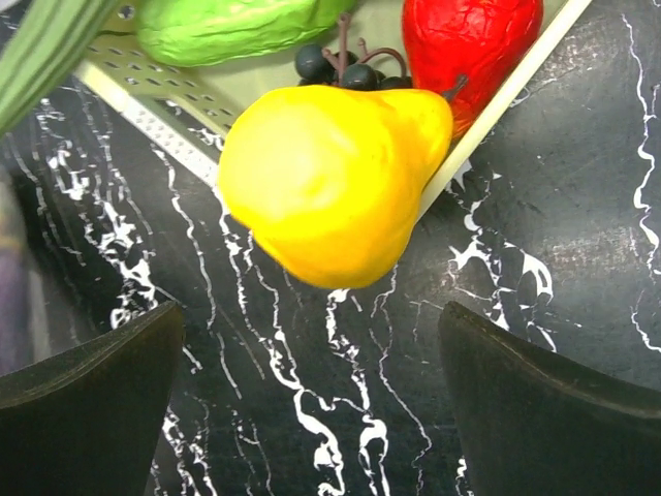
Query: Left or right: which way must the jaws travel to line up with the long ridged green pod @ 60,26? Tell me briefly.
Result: Left!
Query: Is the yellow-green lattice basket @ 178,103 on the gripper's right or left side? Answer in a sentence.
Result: Pretty sure it's left.
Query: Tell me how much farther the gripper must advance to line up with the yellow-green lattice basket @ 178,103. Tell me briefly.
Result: Close to 13.7 centimeters.
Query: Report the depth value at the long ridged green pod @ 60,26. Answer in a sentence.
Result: That's 19.5 centimeters.
